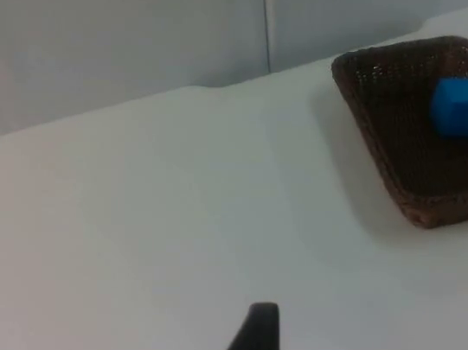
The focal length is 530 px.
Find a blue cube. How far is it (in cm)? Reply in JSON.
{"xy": [463, 105], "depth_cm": 60.5}
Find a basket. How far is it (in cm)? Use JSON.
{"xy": [374, 143], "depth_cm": 55.8}
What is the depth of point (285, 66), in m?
0.823
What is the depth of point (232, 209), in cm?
58.8
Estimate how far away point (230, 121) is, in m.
0.707
